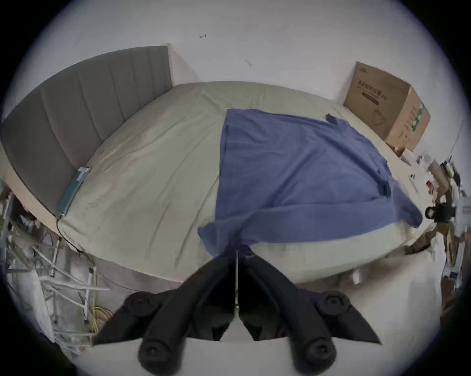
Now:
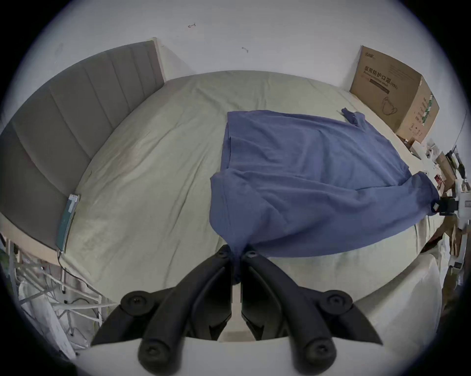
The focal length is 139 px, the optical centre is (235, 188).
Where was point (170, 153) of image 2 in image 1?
[176, 138]
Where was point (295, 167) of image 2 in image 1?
[275, 152]
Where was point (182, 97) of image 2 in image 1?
[189, 99]
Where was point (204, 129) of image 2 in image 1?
[205, 124]
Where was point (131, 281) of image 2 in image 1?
[127, 228]
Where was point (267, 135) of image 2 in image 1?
[255, 130]
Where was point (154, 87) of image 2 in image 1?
[163, 89]
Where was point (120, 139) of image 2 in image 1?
[132, 127]
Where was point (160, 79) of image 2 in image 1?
[169, 83]
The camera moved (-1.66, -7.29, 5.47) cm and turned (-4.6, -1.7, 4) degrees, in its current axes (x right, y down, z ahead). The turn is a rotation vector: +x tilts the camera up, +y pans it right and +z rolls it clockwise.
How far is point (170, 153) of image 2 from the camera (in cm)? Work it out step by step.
Same point in image 1: (176, 138)
Lens distortion: too large to triangulate
Depth by eye ≈ 27.1 cm
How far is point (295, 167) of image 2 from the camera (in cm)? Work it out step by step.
Same point in image 1: (275, 152)
Lens distortion: small
With the camera's turn undone = (275, 152) rotated by (4.6, 1.7, -4) degrees = (277, 136)
Parallax in y = 136 - 167 = -31 px
Pixels from centre = 136 - 188 = -52 px
Depth = (focal length * move down - pixels from centre * move ahead) / parallax = (139 * (-7.29) - (-52) * 5.47) / (-31) = (-1013.31 - (-284.44)) / (-31) = -728.87 / (-31) = 23.5 cm
